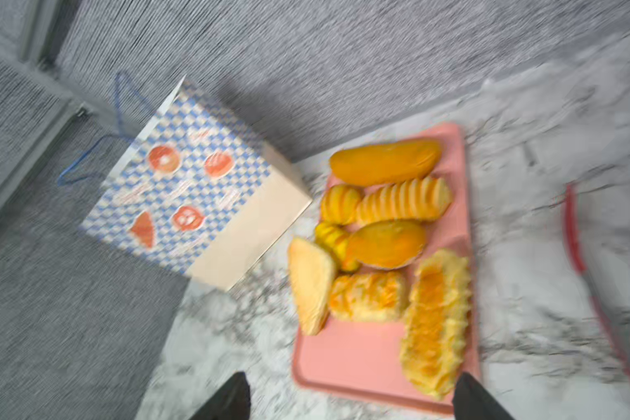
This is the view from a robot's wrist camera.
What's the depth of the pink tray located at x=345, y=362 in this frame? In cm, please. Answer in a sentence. The camera sees the pink tray located at x=345, y=362 at a depth of 38.1 cm.
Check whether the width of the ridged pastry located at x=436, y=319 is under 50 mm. no
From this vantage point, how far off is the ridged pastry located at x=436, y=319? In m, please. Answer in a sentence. The range from the camera to the ridged pastry located at x=436, y=319 is 0.292 m.
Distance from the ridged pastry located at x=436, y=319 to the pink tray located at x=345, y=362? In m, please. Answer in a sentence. distance from the pink tray located at x=345, y=362 to the ridged pastry located at x=436, y=319 is roughly 0.156 m
